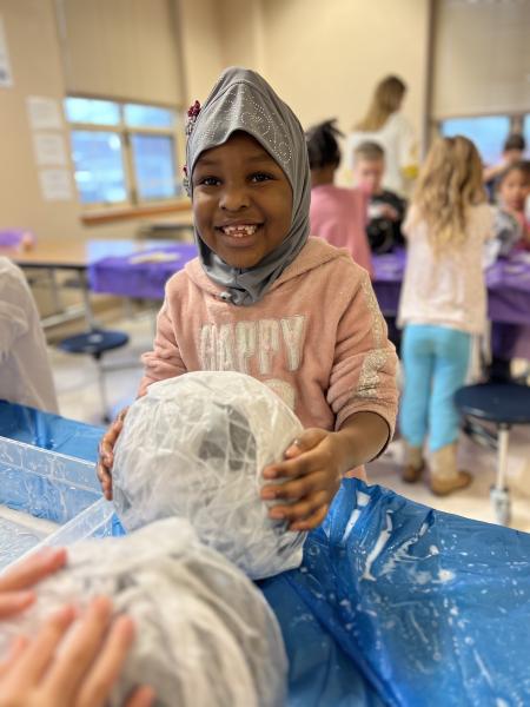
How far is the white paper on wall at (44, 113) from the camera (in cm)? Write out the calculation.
Edges: (27, 113), (63, 113)
True span: about 29.3 cm
Apparent span = 63 - 27 = 36 px
Focal length: about 530 px
Depth = focal length * true span / apparent span = 530 * 29.3 / 36 = 431.4 cm
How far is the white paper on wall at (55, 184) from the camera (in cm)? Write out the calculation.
Edges: (40, 184), (72, 184)
True span: about 27.7 cm
Apparent span = 72 - 40 = 32 px
Depth = focal length * true span / apparent span = 530 * 27.7 / 32 = 458.8 cm
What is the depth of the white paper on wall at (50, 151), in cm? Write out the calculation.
Edges: (33, 148), (66, 148)
True span: about 28.0 cm
Apparent span = 66 - 33 = 33 px
Depth = focal length * true span / apparent span = 530 * 28.0 / 33 = 449.7 cm
